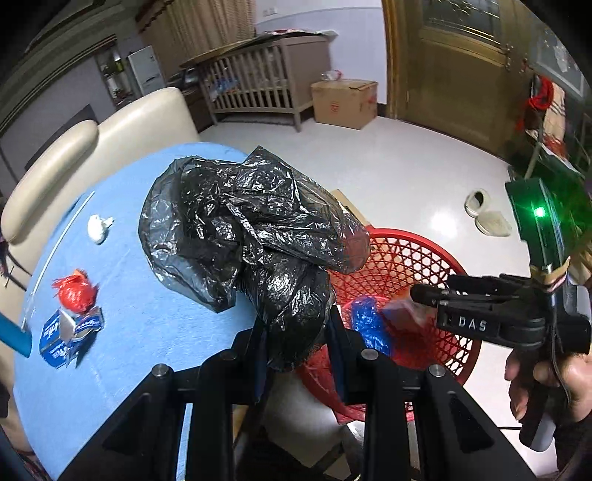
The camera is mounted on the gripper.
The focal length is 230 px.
The distance from the camera to pixel <121, 291> is 0.25 m.
The distance from the camera to pixel <318, 287> is 0.11 m.
The distance from the camera to pixel <177, 275> is 0.09 m.
The distance from the camera to pixel <456, 189> is 1.10 m.
The distance from the camera to pixel <308, 333> is 0.10 m.
The distance from the camera to pixel <370, 213> is 1.08 m.
The straight-line distance between pixel <177, 275> and pixel <308, 333> is 0.07 m.
